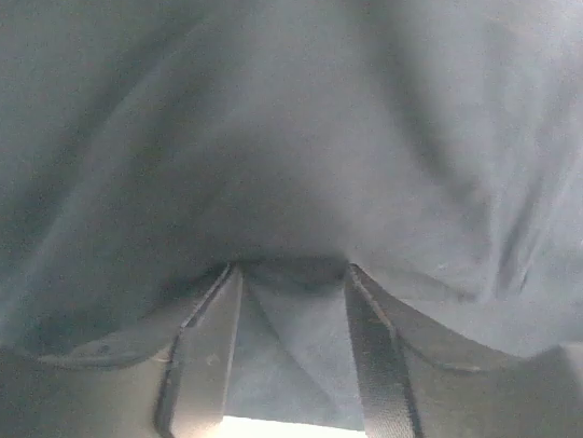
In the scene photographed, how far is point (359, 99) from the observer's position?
128 mm

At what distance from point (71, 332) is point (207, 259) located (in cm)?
4.5

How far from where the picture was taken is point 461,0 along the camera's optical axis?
12.5 cm

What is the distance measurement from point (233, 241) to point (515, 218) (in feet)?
0.42

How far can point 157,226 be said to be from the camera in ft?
0.40

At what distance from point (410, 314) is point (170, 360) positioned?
0.173 ft

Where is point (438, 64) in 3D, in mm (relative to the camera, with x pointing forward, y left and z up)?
(132, -46, 49)

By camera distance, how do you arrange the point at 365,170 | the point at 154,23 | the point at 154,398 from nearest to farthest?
the point at 154,398 → the point at 154,23 → the point at 365,170

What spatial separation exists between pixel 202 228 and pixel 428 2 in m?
0.09

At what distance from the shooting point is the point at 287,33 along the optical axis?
4.35 inches

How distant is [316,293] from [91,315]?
2.92 inches

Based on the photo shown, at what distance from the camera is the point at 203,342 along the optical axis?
0.316ft

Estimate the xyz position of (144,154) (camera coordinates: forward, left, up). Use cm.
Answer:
(11.1, 3.9, 1.7)

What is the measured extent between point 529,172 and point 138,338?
167 millimetres

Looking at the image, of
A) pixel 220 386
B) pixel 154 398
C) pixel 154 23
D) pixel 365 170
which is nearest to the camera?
pixel 154 398

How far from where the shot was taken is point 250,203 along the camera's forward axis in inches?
5.06

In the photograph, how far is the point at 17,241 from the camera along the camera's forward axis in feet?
0.36

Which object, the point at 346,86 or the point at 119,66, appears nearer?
the point at 119,66

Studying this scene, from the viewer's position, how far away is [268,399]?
0.554 ft

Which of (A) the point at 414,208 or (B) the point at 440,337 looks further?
(A) the point at 414,208

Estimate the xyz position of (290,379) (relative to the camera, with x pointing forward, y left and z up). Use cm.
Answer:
(16.8, 0.0, -6.4)

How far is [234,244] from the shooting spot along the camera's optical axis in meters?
0.13
